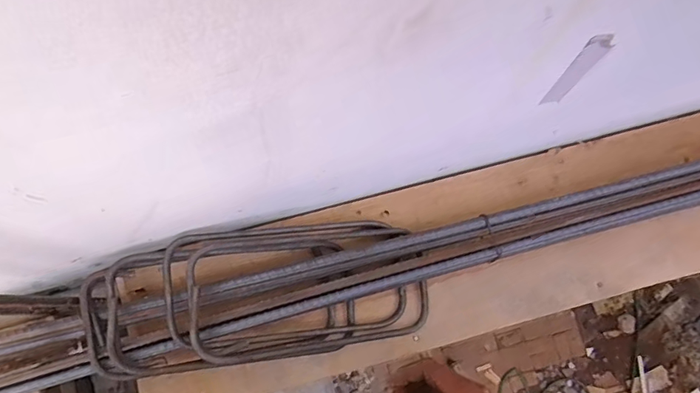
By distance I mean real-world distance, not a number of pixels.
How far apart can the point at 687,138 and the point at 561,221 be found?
20.3 centimetres

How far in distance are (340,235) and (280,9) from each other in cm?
33.5

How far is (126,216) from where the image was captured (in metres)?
0.39

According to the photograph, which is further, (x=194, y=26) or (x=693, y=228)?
(x=693, y=228)

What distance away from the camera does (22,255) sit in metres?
0.43

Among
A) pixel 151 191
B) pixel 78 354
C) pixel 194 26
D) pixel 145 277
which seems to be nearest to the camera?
pixel 194 26

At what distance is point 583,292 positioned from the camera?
1.733 feet

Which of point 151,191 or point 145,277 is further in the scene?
point 145,277

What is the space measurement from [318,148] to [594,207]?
313mm

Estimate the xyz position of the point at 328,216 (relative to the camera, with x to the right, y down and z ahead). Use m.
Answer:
(-0.024, 0.024, 0.538)

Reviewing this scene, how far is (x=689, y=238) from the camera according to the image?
0.56 m

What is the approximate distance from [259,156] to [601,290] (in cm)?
41.5

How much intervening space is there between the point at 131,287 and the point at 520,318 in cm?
43.0

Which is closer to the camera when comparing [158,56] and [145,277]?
[158,56]

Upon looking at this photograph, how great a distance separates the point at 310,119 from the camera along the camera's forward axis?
1.017 ft

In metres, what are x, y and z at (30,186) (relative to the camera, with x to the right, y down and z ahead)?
(-0.193, -0.006, 0.289)

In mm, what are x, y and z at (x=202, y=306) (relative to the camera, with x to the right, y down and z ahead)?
(-157, 117, 501)

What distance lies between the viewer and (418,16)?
22.8 centimetres

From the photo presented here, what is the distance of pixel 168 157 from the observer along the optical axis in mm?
307

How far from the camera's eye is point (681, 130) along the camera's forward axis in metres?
0.56

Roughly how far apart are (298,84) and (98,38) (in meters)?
0.10

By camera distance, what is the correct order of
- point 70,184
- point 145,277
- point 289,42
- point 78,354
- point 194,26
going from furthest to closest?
point 145,277 → point 78,354 → point 70,184 → point 289,42 → point 194,26

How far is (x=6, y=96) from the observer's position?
19.9 centimetres
